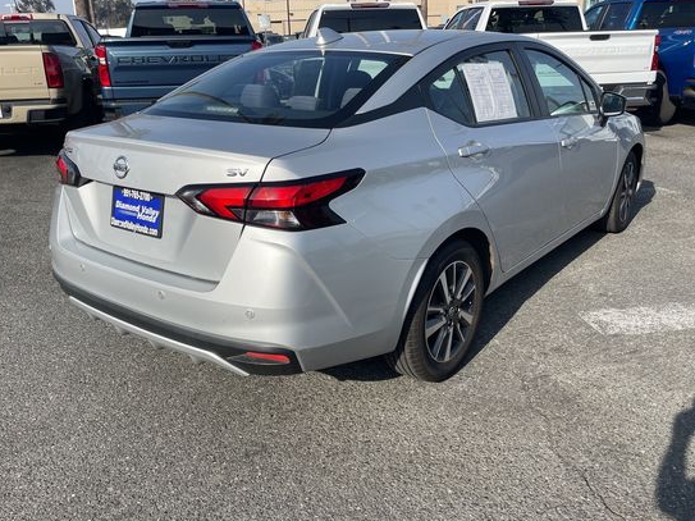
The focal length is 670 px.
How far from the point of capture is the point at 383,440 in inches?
115

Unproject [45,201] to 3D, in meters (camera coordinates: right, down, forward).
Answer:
(-3.12, -0.61, 6.98)

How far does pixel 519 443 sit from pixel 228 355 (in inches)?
50.8

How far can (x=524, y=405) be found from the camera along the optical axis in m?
3.15

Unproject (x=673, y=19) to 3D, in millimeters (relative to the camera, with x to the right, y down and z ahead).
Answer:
(5602, -4130, 11466)

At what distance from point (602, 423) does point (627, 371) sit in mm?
538

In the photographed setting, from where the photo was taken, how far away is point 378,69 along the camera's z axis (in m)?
3.22

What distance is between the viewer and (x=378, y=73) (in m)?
3.18

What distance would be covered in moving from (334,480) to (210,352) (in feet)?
2.33

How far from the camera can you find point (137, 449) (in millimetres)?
2866

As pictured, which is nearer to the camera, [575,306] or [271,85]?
[271,85]

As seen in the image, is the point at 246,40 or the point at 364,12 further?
the point at 364,12

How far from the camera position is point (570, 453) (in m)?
2.80

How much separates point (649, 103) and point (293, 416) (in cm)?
852

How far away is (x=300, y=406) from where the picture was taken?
10.5 ft

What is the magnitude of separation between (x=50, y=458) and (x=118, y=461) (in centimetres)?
29

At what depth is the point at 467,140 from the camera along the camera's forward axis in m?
3.26

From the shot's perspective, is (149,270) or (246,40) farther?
(246,40)

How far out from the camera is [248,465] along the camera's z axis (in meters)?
2.77

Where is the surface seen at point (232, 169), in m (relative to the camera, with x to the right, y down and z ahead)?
(-0.43, -0.34, 2.50)

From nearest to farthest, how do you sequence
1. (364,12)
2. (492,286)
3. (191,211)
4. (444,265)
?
1. (191,211)
2. (444,265)
3. (492,286)
4. (364,12)

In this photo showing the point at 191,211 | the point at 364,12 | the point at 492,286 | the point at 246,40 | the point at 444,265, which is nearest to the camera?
the point at 191,211

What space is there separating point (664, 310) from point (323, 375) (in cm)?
223
